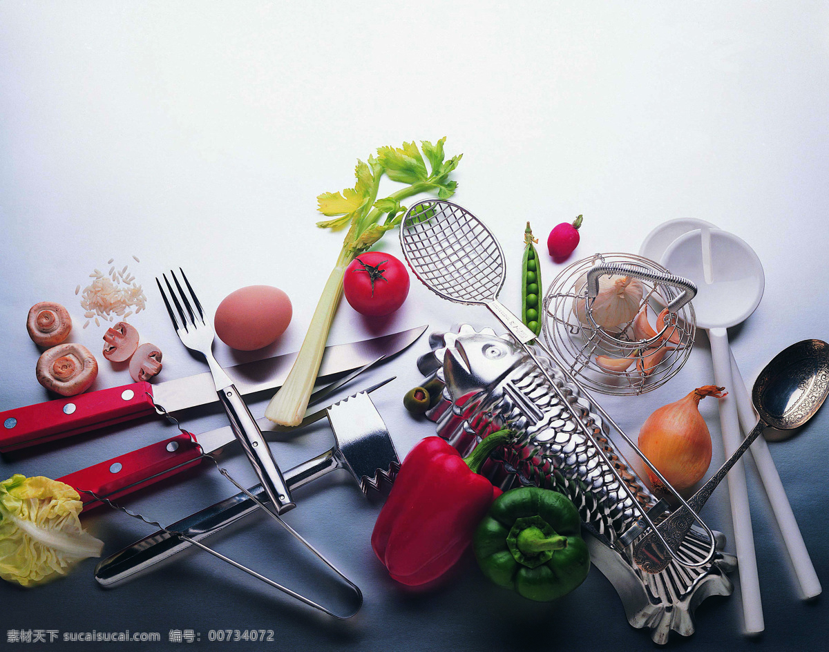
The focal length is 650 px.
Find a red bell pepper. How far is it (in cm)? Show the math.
Pixel: (434, 510)
Endpoints: (393, 577), (501, 430)
Span in pixels = √((501 - 393)² + (577 - 430)²) = 182 px
Actual span ≈ 12.0 cm
Distance from the camera = focal length · actual span / span in pixels = 650 · 12.0 / 182 = 42.9 cm
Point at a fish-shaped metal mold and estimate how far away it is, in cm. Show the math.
Pixel: (567, 466)
Endpoints: (440, 335), (693, 608)
Span in pixels = √((693 - 440)² + (608 - 335)²) = 372 px
Actual span ≈ 25.4 cm
Distance from the camera = focal length · actual span / span in pixels = 650 · 25.4 / 372 = 44.4 cm
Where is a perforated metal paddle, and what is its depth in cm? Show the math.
Pixel: (480, 283)
Endpoints: (413, 206), (706, 561)
Span in pixels = √((706 - 413)² + (561 - 206)²) = 460 px
Actual span ≈ 38.2 cm
Distance from the camera = focal length · actual span / span in pixels = 650 · 38.2 / 460 = 54.0 cm
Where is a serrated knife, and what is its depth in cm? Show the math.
Pixel: (173, 456)
Endpoints: (61, 481), (391, 378)
Span in pixels = √((391 - 61)² + (481 - 378)²) = 346 px
Actual span ≈ 24.2 cm
Distance from the camera = focal length · actual span / span in pixels = 650 · 24.2 / 346 = 45.5 cm
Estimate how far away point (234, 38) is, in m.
0.690
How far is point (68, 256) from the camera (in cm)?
55.9
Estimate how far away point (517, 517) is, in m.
0.416
